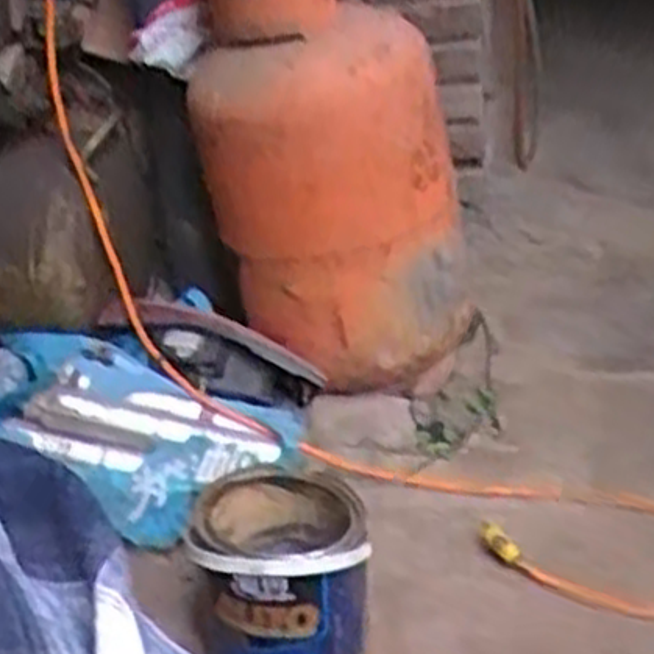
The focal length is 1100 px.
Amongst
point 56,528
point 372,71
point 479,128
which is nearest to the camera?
point 56,528

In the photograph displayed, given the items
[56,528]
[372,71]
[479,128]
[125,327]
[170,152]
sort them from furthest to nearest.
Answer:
[479,128] > [170,152] > [125,327] > [372,71] > [56,528]

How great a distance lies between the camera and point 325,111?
3.892 ft

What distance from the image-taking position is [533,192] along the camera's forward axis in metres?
1.703

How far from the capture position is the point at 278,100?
119.0 cm

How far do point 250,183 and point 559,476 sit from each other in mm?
488

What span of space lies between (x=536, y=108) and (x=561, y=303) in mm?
317

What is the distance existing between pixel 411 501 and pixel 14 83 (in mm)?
664

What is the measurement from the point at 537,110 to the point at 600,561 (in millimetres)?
791

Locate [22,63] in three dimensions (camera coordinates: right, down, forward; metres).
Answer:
(-0.352, -0.305, 1.248)

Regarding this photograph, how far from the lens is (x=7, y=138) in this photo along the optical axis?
129.1cm

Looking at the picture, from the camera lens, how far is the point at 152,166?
1.492 metres

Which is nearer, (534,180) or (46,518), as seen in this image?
(46,518)

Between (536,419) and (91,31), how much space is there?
78.3cm

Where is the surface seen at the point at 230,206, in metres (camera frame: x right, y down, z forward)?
(-0.116, -0.145, 1.311)

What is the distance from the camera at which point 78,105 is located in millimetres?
1345

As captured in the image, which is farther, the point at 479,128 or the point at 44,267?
the point at 479,128

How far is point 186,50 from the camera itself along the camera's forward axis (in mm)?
1264

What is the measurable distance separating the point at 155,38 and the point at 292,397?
1.512 ft

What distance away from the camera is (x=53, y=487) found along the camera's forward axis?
28.9cm

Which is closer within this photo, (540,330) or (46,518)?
(46,518)

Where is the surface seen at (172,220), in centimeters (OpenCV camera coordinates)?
(-21.5, -14.8, 151.5)

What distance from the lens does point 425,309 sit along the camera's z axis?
136.5cm
